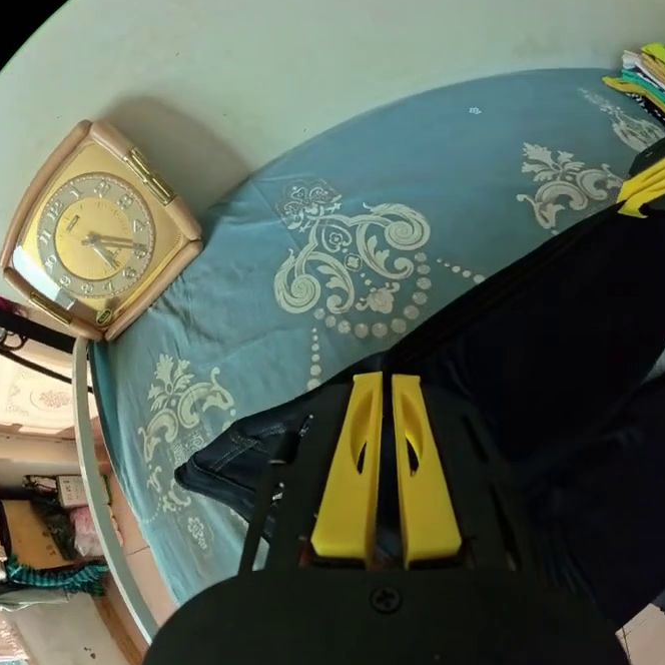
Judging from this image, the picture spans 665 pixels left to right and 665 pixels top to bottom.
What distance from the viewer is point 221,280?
23.52 inches

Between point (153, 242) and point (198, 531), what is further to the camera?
point (153, 242)

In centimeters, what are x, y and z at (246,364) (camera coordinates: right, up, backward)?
(-15.6, -5.3, -50.5)

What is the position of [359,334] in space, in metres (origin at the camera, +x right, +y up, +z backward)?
(0.041, -0.002, -0.440)

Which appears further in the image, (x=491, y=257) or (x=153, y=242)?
(x=153, y=242)

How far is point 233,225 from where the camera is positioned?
64.4 cm

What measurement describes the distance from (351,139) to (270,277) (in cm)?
39.5

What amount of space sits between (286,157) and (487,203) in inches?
19.75

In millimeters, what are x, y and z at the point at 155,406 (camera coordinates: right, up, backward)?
(-409, -145, -568)

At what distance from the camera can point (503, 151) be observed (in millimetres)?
462

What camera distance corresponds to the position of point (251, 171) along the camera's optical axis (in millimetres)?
686

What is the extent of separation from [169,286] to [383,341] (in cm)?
57.1

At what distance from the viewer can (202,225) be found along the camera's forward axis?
69.5 cm

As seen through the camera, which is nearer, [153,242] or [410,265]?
[410,265]

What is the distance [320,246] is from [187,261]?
0.35 metres

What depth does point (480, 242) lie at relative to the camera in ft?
1.37

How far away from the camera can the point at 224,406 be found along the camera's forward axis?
0.50m

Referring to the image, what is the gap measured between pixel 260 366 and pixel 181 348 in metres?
0.23

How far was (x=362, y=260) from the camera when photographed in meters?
0.48

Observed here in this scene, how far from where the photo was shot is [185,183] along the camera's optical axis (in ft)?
2.00

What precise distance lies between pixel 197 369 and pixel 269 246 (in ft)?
0.93
